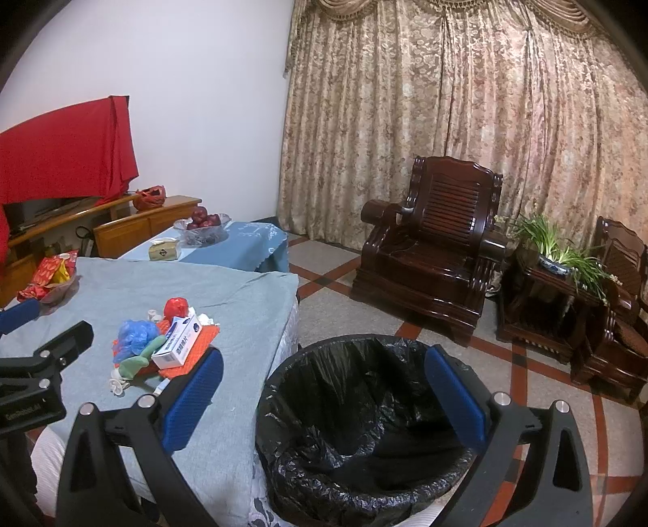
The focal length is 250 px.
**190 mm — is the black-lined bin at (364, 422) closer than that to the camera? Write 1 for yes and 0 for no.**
0

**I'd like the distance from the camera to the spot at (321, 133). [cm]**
Approximately 219.6 cm.

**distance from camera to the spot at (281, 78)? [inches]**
Approximately 83.2 in.

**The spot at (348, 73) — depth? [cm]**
Approximately 182.3 cm.

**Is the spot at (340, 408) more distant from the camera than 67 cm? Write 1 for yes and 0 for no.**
0

